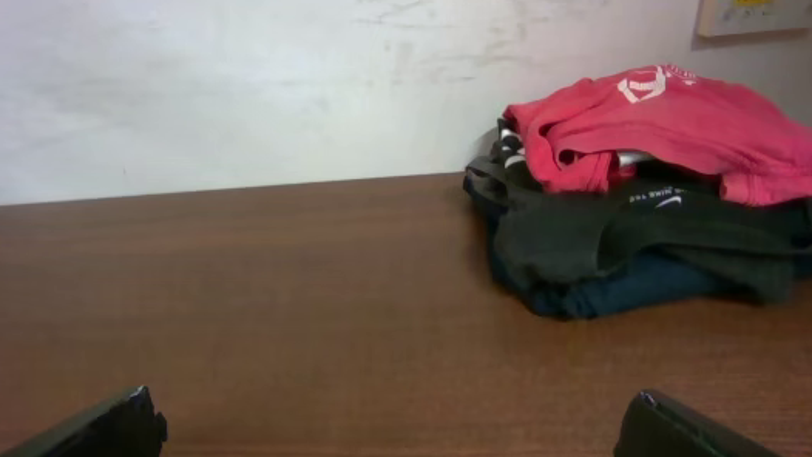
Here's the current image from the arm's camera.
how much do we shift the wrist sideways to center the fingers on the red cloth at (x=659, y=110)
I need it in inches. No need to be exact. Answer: Right by 8 in
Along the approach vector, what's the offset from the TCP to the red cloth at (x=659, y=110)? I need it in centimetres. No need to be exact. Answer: 32 cm
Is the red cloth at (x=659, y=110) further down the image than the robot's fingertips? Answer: No
